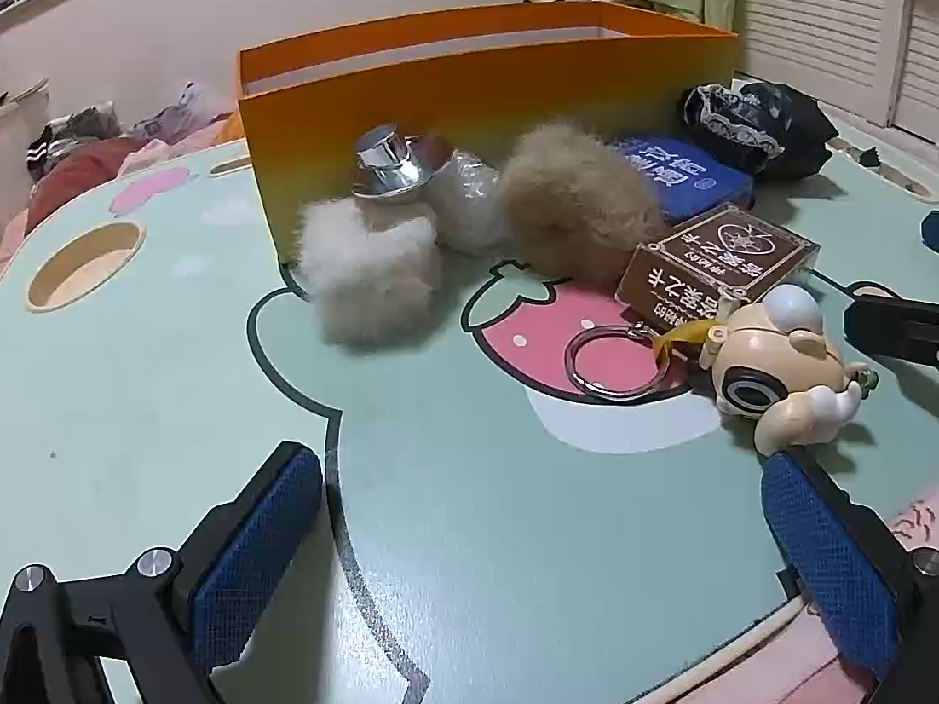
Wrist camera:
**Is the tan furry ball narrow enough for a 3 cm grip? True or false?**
false

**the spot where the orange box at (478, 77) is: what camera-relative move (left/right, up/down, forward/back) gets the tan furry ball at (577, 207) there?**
left: 3.5 cm / up: 5.5 cm / forward: 2.4 cm

